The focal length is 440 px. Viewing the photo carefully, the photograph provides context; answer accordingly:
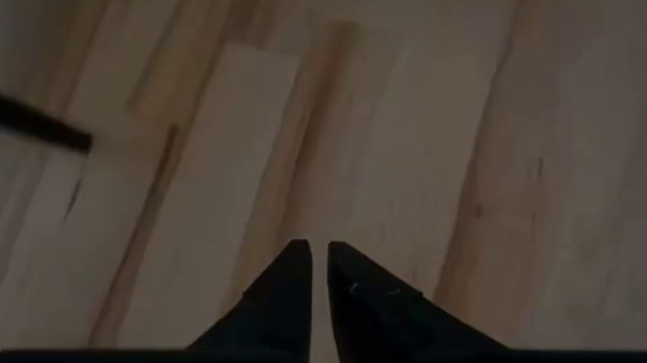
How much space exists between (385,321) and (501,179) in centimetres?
16.1

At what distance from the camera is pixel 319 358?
196mm

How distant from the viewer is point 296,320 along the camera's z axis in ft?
0.216

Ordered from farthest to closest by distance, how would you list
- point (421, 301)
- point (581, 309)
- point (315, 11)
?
point (315, 11) > point (581, 309) > point (421, 301)

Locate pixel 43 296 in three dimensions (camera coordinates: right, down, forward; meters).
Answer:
(-0.137, 0.057, 0.200)

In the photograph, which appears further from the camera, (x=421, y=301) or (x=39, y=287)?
(x=39, y=287)

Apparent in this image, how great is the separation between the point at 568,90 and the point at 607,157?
0.036 m

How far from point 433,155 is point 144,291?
0.152 meters

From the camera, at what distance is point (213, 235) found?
0.673ft

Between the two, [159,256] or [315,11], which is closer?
[159,256]

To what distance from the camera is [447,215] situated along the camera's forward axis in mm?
207

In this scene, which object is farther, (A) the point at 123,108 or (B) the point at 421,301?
(A) the point at 123,108

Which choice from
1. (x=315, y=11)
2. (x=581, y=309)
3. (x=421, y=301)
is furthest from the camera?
(x=315, y=11)

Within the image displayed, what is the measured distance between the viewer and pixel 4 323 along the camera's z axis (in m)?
0.198

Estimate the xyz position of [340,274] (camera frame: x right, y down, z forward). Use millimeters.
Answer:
(3, 19, 87)

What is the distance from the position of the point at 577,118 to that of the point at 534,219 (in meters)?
0.052

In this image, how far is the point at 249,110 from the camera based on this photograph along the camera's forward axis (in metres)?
0.215

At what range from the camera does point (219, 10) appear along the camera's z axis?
224mm

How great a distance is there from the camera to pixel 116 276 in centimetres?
20.2

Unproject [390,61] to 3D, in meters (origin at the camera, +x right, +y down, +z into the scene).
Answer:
(0.032, -0.059, 0.219)

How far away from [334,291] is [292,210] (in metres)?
0.115

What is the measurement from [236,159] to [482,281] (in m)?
0.127

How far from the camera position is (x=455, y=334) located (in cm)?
6.4
